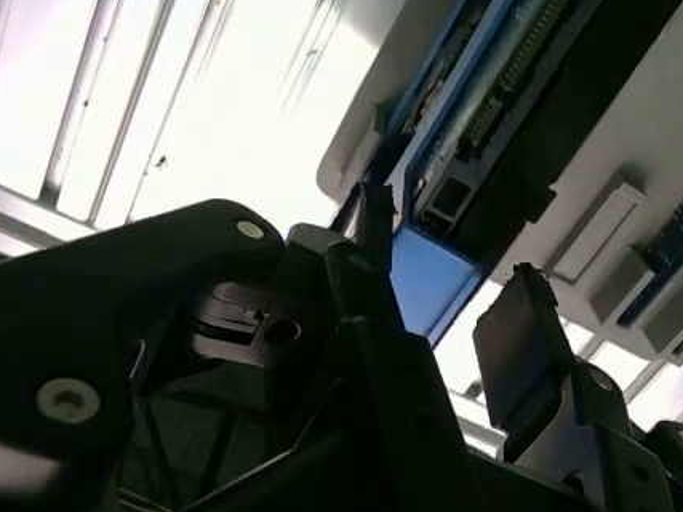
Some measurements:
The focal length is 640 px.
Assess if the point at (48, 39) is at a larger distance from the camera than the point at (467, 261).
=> yes
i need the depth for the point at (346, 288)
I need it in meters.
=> It's 0.104 meters away.
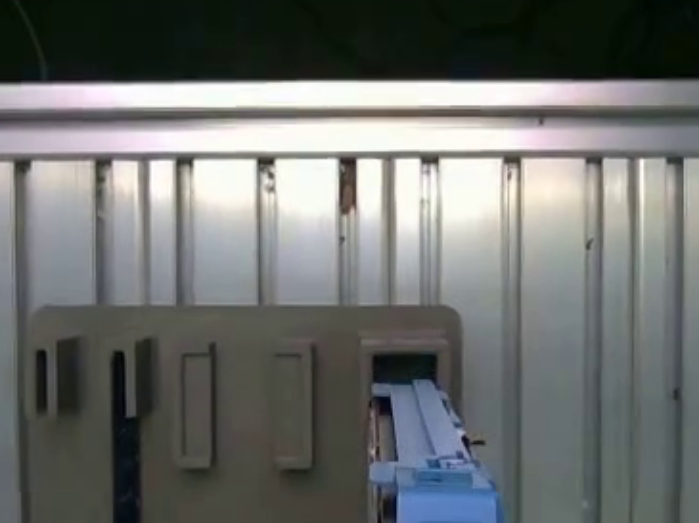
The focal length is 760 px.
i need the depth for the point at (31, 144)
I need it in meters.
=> It's 0.380 meters away.
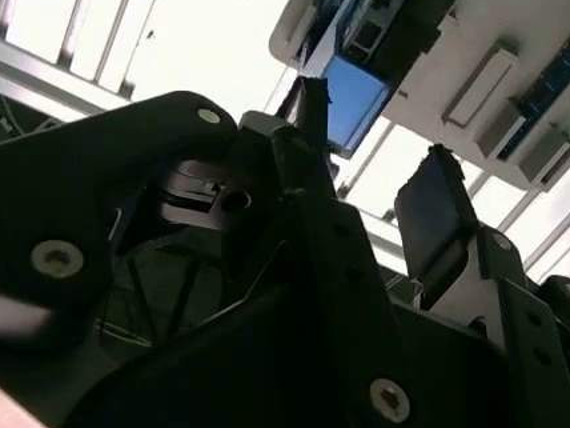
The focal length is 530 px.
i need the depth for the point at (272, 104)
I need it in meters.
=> It's 0.341 meters away.
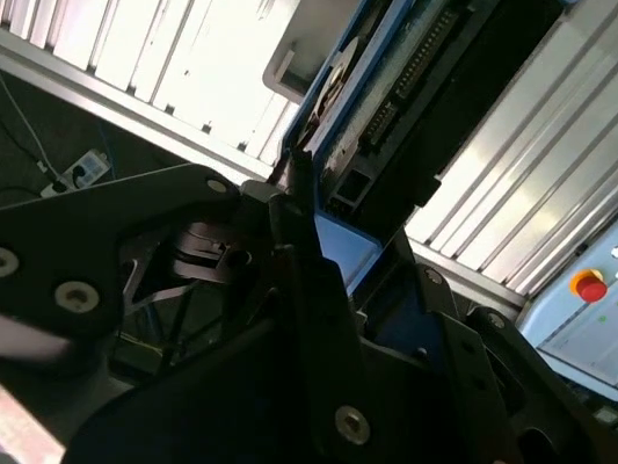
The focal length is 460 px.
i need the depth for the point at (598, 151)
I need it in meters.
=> It's 0.483 meters away.
